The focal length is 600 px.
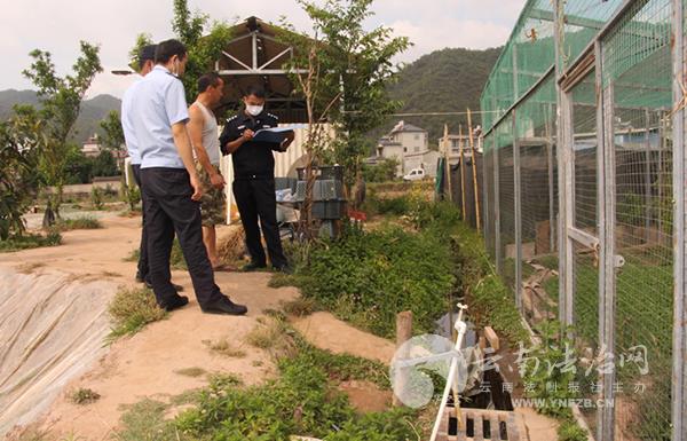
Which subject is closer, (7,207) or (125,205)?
(7,207)

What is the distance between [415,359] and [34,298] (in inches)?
145

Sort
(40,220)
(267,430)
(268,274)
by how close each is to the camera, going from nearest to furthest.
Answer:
(267,430), (268,274), (40,220)

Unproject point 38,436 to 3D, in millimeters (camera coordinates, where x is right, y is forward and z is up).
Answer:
(-1471, 2900, -1043)

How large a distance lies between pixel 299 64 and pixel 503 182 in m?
2.93

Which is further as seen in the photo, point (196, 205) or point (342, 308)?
point (342, 308)

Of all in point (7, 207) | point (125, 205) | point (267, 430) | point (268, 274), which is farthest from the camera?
point (125, 205)

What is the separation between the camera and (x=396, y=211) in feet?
47.4

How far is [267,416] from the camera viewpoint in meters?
2.95

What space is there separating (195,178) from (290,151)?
9.45m

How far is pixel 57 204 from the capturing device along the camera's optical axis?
41.0ft

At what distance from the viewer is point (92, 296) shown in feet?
17.0

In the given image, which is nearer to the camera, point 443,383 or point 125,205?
point 443,383

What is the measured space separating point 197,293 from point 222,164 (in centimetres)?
849

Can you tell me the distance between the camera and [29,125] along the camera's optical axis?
29.9 feet

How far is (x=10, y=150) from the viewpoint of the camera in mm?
8797

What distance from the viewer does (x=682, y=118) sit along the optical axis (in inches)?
73.6

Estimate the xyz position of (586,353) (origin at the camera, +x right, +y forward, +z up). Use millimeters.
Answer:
(1363, 3369, -744)

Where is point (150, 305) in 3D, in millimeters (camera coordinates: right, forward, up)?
(-1418, 4422, -623)

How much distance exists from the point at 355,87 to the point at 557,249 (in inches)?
199

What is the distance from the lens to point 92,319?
486 centimetres

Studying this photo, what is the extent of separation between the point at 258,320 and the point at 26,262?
3.61 metres

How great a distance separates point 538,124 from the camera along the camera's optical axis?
469 cm
